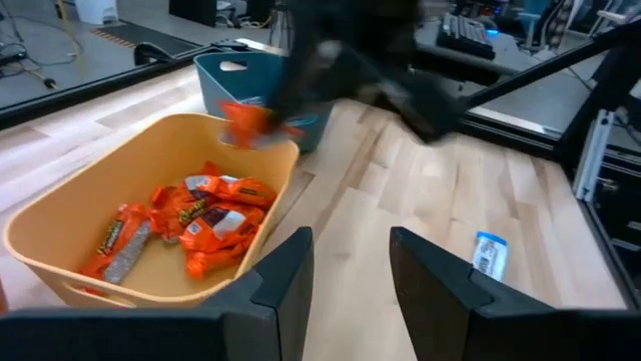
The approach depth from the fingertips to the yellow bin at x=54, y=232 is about 10.1 centimeters.
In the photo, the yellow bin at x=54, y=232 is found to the left of the gripper.
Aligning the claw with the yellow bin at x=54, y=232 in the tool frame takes 19.8 centimeters left and 5.3 centimeters down.
